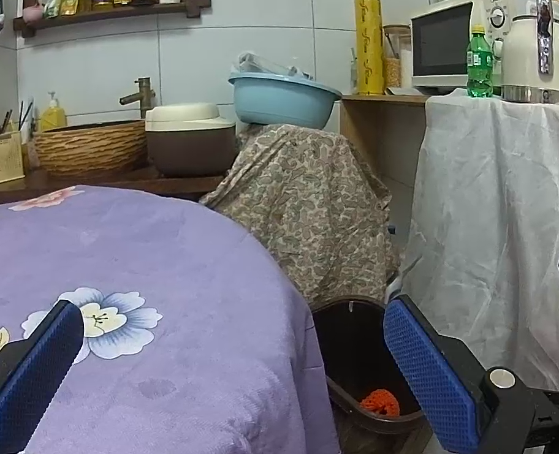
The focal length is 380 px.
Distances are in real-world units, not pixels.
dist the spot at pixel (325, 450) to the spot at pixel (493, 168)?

About 57.0 cm

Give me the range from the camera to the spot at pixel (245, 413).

About 23.9 cm

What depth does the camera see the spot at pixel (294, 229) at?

About 103.2 cm

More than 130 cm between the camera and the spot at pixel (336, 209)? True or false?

False

